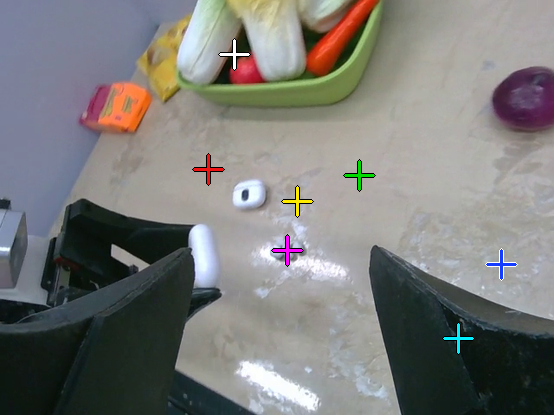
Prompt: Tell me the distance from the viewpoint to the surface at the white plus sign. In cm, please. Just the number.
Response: 57.2

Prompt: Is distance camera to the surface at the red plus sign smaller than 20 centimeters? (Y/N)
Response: N

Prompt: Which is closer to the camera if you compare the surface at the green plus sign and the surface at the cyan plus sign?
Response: surface at the cyan plus sign

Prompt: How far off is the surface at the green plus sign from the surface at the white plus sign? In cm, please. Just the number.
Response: 30.3

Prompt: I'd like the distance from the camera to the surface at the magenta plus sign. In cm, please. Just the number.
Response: 46.7

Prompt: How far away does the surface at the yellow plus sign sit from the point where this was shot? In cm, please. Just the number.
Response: 50.1

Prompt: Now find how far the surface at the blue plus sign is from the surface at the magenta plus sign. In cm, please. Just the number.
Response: 25.2

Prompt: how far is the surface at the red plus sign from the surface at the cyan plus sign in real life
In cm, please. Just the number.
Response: 56.5

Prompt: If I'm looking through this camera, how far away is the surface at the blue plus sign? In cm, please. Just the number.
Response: 36.5

